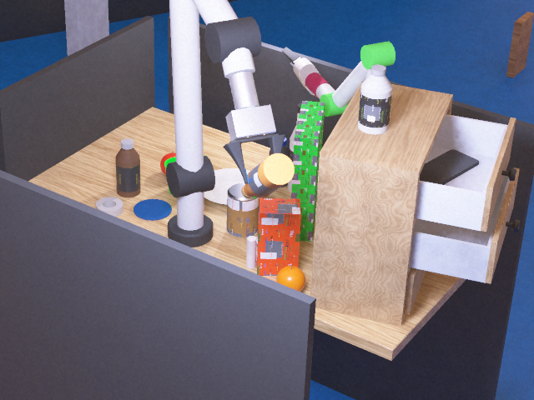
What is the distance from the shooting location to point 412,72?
216.42 inches

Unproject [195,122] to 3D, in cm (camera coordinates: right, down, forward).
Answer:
(-15.6, -16.9, 267.9)

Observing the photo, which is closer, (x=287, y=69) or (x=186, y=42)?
(x=186, y=42)

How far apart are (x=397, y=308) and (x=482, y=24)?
3684mm

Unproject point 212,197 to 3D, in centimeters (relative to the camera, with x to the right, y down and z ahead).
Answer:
(-13.3, -0.5, 297.5)

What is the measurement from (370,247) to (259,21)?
3.57m

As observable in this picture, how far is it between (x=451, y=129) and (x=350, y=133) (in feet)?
0.96

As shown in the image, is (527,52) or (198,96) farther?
(527,52)

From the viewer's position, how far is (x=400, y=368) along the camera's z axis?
3437 millimetres

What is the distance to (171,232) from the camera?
280.7cm

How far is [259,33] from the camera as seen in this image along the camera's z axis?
7.895 feet

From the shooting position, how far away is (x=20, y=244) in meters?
2.43

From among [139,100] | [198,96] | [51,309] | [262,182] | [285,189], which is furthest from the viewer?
[139,100]

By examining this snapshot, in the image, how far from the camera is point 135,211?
292.6 cm

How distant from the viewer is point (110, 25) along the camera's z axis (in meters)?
5.83

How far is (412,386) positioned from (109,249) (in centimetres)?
142.3

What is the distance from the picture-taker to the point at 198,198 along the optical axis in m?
2.77
